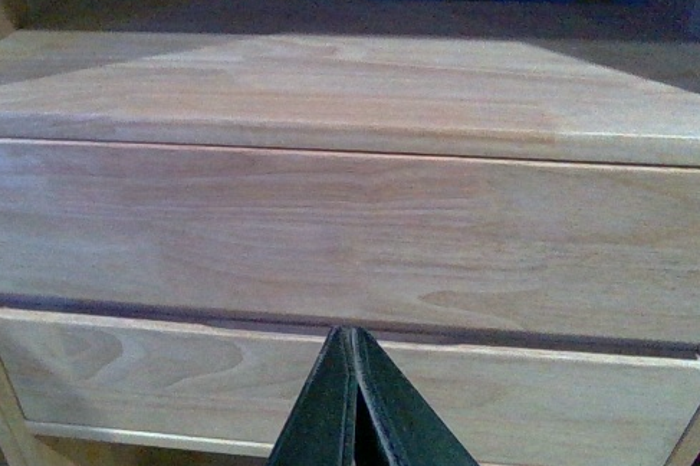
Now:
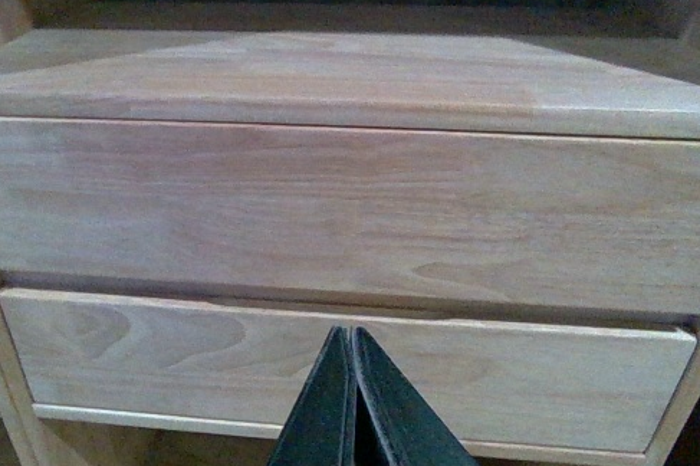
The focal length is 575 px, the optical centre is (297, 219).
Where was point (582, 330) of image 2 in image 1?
[598, 357]
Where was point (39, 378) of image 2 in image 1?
[30, 397]
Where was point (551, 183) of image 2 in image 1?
[571, 212]
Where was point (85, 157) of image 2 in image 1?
[69, 180]
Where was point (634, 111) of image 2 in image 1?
[665, 138]
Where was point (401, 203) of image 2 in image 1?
[409, 231]
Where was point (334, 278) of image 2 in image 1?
[336, 304]
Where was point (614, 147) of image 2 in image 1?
[641, 175]
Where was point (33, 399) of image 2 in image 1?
[25, 416]
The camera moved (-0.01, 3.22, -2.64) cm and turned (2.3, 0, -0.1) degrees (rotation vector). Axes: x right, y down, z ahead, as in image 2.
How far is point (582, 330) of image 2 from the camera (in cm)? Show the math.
Match in image 1: (598, 357)
Lens distortion: small
Without the rotation = (598, 357) rotated by (-2.3, 0, 0.1) degrees = (601, 382)
Disparity in y = 382 - 330 = 52 px
Pixels from centre = 382 - 219 = 163 px
Depth = (focal length * move down - pixels from centre * move ahead) / disparity = (575 * 3.22 - 163 * (-2.64)) / 52 = (1851.5 - (-430.32)) / 52 = 2281.82 / 52 = 43.9 cm
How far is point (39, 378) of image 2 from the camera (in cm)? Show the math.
Match in image 1: (30, 397)
Lens distortion: small
Without the rotation = (30, 397) rotated by (-2.3, 0, 0.1) degrees = (26, 422)
Disparity in y = 422 - 378 = 44 px
Pixels from centre = 422 - 219 = 203 px
Depth = (focal length * move down - pixels from centre * move ahead) / disparity = (575 * 3.22 - 203 * (-2.64)) / 44 = (1851.5 - (-535.92)) / 44 = 2387.42 / 44 = 54.3 cm
